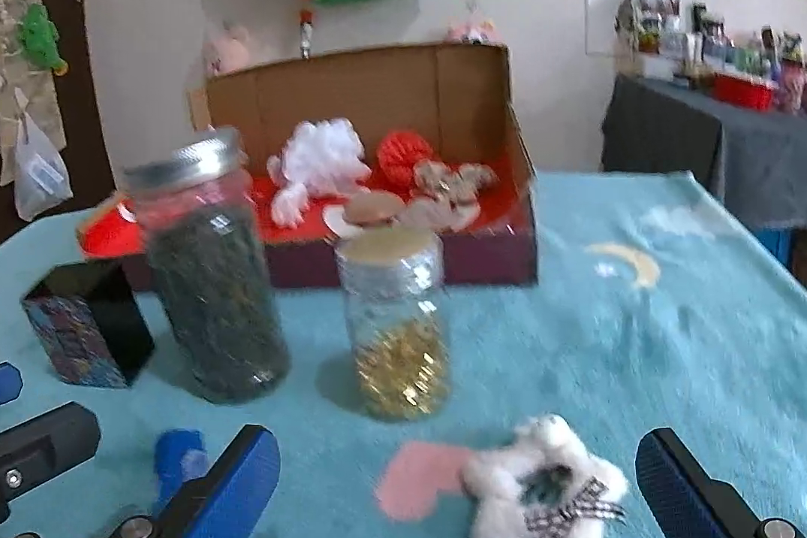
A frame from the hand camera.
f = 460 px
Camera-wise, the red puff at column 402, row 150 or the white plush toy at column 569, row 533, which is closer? The white plush toy.
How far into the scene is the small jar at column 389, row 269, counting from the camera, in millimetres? 167 millimetres.
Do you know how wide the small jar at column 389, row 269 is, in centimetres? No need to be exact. 4 centimetres.
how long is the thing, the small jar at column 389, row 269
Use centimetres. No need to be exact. 8 centimetres.
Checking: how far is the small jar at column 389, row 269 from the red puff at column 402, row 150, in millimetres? 298 millimetres.
